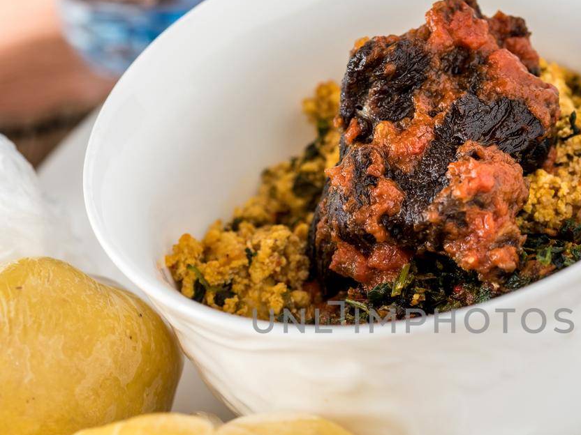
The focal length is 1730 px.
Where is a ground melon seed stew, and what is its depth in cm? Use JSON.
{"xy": [434, 180], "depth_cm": 37.6}
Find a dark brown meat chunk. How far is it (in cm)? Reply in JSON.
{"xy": [434, 147], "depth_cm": 38.1}
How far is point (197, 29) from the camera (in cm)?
42.7
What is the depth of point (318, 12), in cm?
44.0
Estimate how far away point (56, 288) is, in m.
0.388
